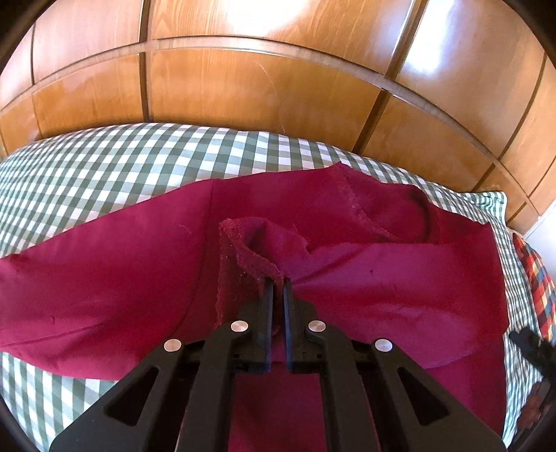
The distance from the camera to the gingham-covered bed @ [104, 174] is 7.2 inches.
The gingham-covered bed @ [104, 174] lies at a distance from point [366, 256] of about 11.4 inches.
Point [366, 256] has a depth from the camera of 6.5 inches.
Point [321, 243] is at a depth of 6.9 inches.
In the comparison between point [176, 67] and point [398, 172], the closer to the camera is point [176, 67].
